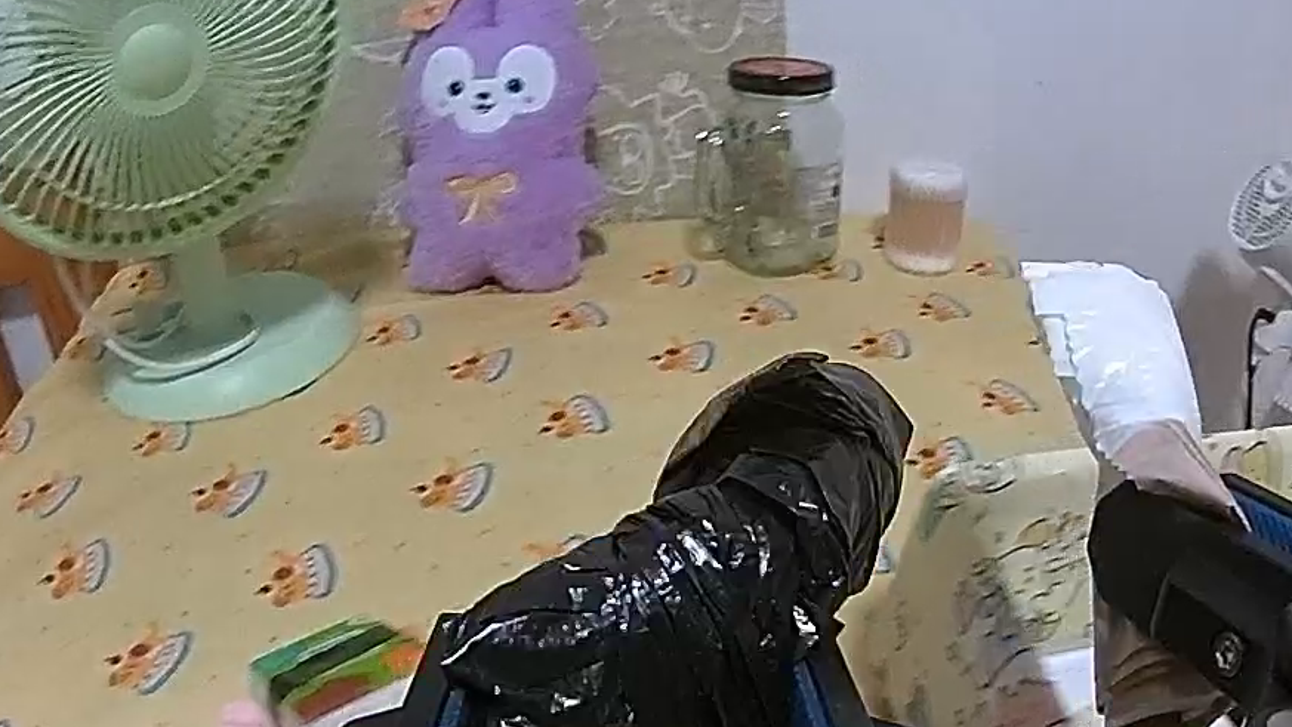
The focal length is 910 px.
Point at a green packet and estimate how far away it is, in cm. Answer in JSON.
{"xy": [336, 661], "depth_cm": 27.6}
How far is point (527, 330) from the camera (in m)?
0.553
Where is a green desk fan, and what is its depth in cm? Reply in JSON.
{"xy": [144, 113], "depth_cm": 35.4}
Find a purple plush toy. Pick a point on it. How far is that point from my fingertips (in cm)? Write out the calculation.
Where the fingertips would meet: pixel (624, 644), depth ~ 13.1 cm
Purple plush toy: pixel (492, 150), depth ~ 56.1 cm
Forward = object depth - fingertip depth = 56.1 - 13.1 = 43.0 cm
Right of the fingertips ~ -8.5 cm
Down from the fingertips ~ -19.8 cm
Distance = sqrt(forward**2 + right**2 + down**2) = sqrt(43.0**2 + (-8.5)**2 + (-19.8)**2) = 48.1 cm
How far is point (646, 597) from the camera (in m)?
0.100
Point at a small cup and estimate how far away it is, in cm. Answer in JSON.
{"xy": [928, 216], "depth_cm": 59.5}
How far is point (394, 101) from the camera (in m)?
0.636
